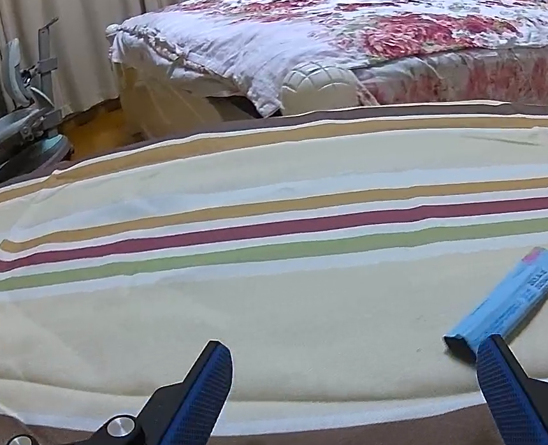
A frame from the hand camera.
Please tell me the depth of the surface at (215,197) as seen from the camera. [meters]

About 0.252m.

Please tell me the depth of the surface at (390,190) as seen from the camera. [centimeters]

About 23.0cm.

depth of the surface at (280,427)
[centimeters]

About 13.0cm.

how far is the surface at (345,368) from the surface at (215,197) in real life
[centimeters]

About 14.6cm.

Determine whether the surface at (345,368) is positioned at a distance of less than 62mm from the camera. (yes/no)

No.

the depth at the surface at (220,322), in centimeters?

About 17.3cm.

